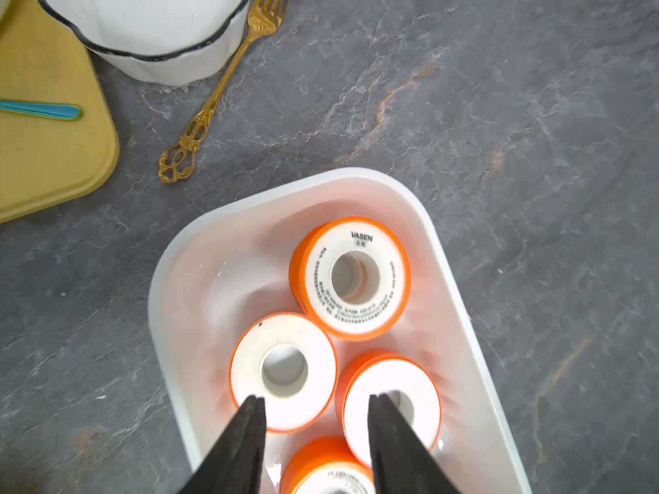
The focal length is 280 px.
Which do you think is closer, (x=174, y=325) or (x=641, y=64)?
(x=174, y=325)

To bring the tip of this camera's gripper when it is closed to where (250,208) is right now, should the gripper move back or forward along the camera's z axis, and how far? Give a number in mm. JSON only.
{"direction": "forward", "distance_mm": 57}

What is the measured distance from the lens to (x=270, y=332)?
180 millimetres

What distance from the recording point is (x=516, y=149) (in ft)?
0.872

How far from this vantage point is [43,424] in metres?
0.173

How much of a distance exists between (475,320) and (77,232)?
31.6 cm

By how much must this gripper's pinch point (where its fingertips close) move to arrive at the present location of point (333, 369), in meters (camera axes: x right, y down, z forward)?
(0.007, 0.026, 0.091)

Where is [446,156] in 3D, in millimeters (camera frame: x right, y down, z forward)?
(103, -75, 251)

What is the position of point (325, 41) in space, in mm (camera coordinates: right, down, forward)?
(-4, -167, 241)

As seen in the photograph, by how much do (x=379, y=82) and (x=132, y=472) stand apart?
338 mm

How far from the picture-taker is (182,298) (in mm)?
158

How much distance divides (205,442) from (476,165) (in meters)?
0.280

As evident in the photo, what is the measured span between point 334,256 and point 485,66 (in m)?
0.241

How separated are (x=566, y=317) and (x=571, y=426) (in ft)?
0.280

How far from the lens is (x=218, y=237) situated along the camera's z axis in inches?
6.23

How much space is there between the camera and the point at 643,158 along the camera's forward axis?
0.291 metres

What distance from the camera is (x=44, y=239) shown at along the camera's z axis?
0.185m

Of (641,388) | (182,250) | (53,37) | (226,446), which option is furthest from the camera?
(641,388)

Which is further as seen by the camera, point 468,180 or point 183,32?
point 468,180

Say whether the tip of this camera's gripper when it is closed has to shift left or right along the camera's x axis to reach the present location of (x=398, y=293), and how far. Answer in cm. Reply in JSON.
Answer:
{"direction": "right", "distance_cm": 4.7}

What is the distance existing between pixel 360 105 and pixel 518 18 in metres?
0.189

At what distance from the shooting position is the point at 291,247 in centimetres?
21.0

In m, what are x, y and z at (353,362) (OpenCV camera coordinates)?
(0.017, 0.080, 0.204)

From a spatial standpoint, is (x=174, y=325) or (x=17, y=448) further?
(x=17, y=448)

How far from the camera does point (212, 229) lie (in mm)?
149

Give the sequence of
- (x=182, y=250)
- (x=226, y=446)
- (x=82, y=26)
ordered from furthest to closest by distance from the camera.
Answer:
(x=82, y=26) > (x=182, y=250) > (x=226, y=446)

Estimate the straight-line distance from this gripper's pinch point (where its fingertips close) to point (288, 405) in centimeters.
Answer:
9.7
